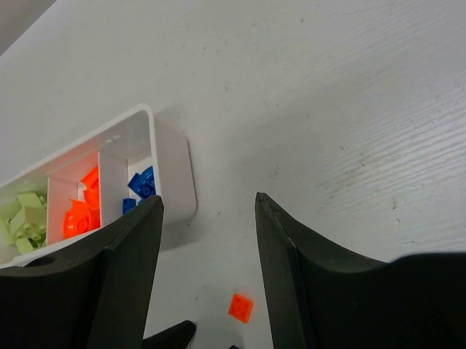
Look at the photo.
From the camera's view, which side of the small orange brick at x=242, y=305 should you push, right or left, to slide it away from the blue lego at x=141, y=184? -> left
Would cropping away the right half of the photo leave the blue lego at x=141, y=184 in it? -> yes
